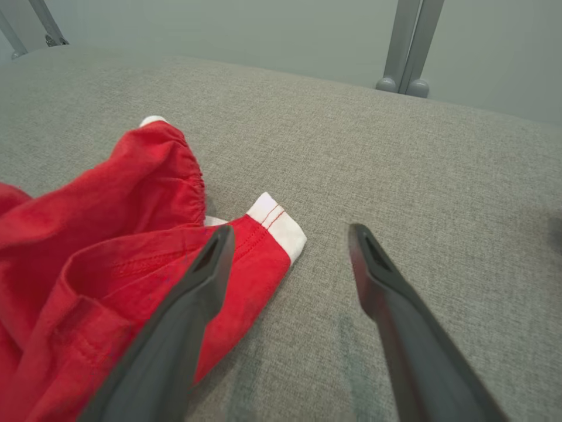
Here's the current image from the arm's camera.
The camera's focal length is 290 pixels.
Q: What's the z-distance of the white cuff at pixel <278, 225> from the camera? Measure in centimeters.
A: 17.3cm.
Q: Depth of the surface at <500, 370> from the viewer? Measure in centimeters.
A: 12.8cm.
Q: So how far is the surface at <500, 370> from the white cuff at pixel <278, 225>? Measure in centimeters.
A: 12.7cm.
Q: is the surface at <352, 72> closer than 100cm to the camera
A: Yes.
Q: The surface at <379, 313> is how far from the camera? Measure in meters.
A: 0.080m.
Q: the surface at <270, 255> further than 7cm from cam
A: Yes.
